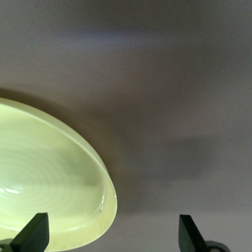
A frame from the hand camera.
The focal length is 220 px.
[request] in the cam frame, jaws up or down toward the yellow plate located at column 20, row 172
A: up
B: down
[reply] A
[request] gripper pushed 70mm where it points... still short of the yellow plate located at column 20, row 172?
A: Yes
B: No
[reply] B
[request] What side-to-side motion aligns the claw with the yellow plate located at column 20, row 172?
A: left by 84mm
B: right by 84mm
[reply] A
